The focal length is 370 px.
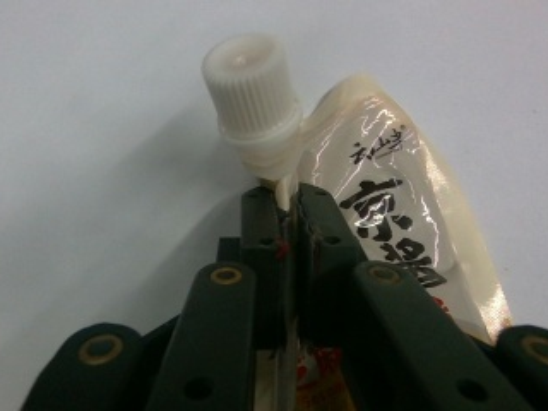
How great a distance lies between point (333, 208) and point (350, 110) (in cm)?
2.9

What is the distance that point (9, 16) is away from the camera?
0.124 meters

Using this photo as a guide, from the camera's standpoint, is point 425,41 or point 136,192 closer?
point 136,192

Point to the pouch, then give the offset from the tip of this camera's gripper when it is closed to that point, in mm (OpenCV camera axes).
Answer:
(401, 213), offset (30, -6, -19)

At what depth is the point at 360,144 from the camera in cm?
9.8

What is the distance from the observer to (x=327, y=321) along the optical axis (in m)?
0.079

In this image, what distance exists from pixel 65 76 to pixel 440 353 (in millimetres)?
131

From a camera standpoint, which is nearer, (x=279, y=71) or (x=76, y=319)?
(x=279, y=71)

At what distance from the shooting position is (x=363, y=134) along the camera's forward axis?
0.322 feet

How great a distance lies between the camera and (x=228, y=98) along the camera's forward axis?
0.248 feet

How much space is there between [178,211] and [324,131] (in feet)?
0.159

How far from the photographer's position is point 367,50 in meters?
0.132

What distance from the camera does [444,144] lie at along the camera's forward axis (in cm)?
12.5

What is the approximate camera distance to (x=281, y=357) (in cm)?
8.2

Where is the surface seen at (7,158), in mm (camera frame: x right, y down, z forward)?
(-83, -15, 110)

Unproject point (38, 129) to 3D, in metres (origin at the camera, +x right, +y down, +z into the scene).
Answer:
(-0.076, -0.024, 0.114)

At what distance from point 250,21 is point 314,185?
2.84 inches

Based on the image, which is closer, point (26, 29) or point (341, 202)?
point (341, 202)
